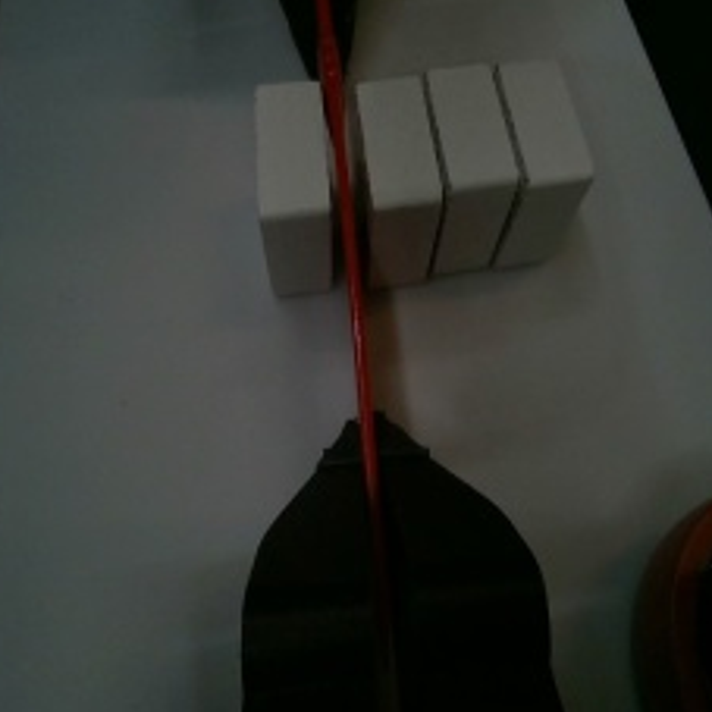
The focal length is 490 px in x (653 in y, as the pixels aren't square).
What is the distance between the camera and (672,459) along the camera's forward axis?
15.8 cm

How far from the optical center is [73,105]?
0.629 feet

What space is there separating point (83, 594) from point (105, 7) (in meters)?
0.17

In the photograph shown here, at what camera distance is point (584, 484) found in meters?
0.15

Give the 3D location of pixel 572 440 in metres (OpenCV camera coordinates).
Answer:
(0.070, 0.021, 0.159)

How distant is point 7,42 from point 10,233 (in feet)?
0.22

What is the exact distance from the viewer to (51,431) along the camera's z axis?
15.6 centimetres

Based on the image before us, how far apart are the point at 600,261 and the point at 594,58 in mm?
72

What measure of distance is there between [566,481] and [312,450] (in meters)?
0.08

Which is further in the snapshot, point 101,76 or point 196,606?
point 101,76

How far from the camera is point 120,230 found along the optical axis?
177 millimetres

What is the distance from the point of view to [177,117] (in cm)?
19.1

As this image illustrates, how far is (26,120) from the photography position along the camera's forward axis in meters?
0.19

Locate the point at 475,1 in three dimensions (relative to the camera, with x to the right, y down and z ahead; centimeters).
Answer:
(5.0, -11.2, 21.0)

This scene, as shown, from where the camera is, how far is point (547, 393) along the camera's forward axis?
0.16m

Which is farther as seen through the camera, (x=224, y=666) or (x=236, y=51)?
(x=236, y=51)

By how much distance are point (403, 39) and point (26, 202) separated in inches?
5.98

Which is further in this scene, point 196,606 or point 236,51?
point 236,51

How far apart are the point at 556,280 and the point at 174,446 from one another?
0.450ft

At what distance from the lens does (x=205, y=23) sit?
0.667 feet

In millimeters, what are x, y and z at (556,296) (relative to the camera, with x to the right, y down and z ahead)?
(71, -16, 173)
